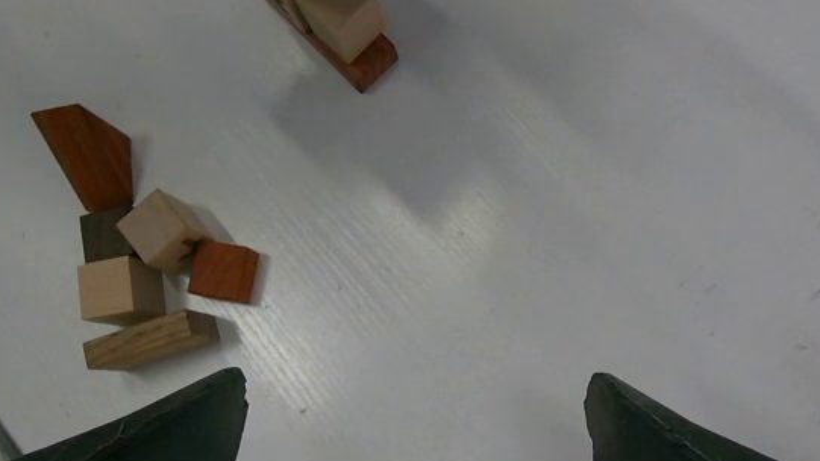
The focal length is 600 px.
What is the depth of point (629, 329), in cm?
29.8
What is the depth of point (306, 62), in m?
0.338
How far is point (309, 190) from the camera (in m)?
0.328
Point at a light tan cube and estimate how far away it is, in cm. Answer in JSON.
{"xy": [122, 291], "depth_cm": 30.3}
